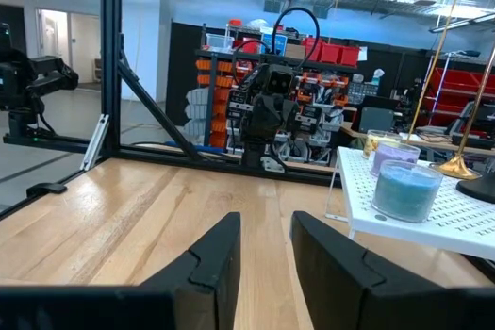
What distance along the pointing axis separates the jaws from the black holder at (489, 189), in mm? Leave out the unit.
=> 230
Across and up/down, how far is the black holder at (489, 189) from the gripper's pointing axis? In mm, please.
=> right: 286; down: 88
